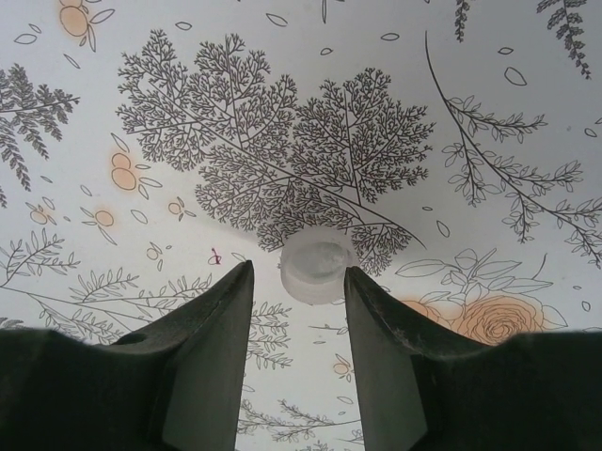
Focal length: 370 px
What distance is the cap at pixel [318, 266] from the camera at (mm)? About 164 millimeters
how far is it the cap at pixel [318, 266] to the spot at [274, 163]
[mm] About 50 millimeters
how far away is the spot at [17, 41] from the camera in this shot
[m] About 0.138 meters
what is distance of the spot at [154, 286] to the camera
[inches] About 7.2 inches
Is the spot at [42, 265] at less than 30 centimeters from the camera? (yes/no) Yes
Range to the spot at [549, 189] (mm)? About 137 millimeters
